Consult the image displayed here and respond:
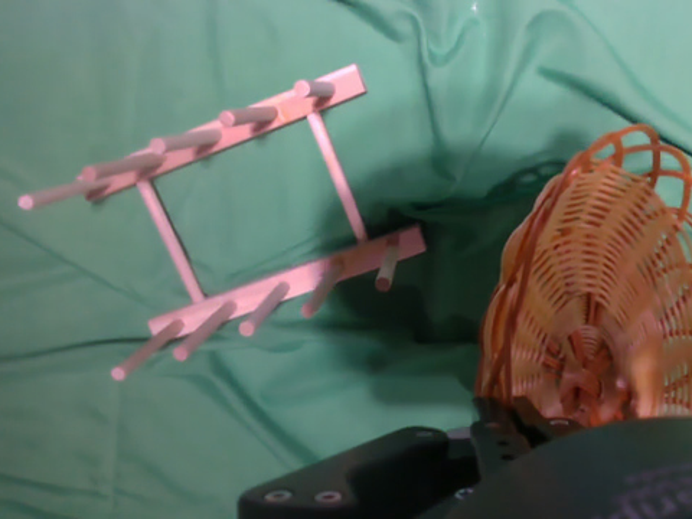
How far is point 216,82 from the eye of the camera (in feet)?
1.493

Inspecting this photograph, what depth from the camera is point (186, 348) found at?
39.2 cm

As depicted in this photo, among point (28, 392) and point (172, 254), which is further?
point (28, 392)

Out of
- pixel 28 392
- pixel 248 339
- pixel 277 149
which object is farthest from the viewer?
pixel 28 392

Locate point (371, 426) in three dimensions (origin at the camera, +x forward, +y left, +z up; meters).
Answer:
(0.503, -0.020, -0.129)

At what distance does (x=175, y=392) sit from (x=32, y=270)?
0.459ft

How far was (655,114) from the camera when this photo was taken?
0.416 meters

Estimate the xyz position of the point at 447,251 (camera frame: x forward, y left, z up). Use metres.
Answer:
(0.461, -0.073, 0.006)

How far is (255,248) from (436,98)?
16.7 cm

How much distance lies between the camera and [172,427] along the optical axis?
52.7 cm

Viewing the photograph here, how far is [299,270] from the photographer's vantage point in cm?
46.9

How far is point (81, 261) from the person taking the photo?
50.1cm

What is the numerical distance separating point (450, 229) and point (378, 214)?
52mm

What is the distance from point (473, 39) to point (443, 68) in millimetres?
26

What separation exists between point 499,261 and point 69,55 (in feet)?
1.081

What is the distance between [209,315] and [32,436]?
0.637 ft

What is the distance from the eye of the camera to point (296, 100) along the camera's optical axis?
1.418ft

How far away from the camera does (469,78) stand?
426mm

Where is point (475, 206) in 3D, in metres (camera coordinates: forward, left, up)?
(0.449, -0.090, 0.037)

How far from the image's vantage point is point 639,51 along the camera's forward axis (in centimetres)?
41.1

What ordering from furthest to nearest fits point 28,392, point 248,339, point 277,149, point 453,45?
1. point 28,392
2. point 248,339
3. point 277,149
4. point 453,45

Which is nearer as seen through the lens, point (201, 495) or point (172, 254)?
point (172, 254)
